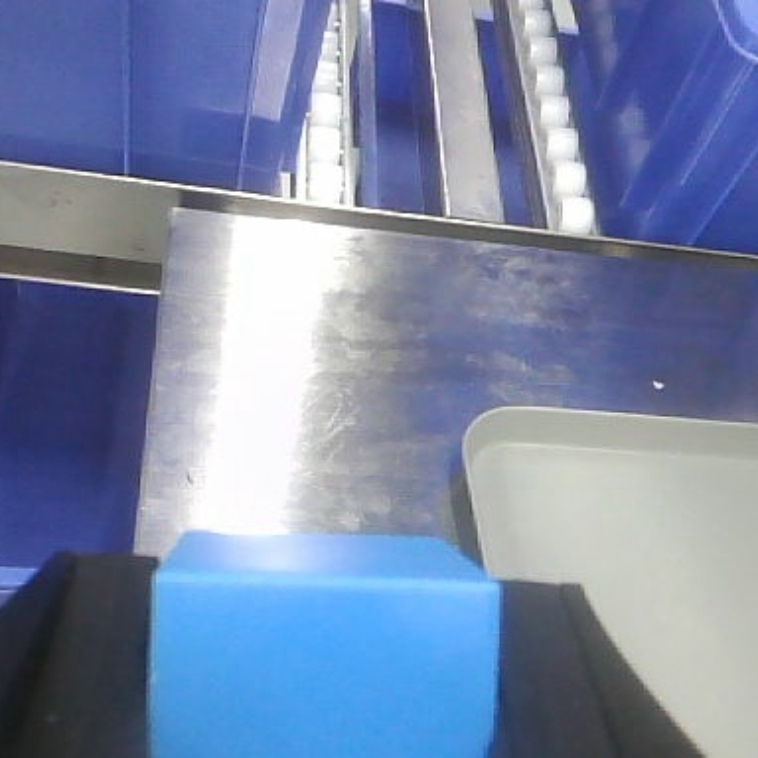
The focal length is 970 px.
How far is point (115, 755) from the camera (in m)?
0.086
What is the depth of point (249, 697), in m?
0.095
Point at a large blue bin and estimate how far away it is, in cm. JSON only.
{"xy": [180, 89], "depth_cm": 50.8}
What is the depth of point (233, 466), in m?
0.425
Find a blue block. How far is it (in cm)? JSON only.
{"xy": [324, 666], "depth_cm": 9.5}
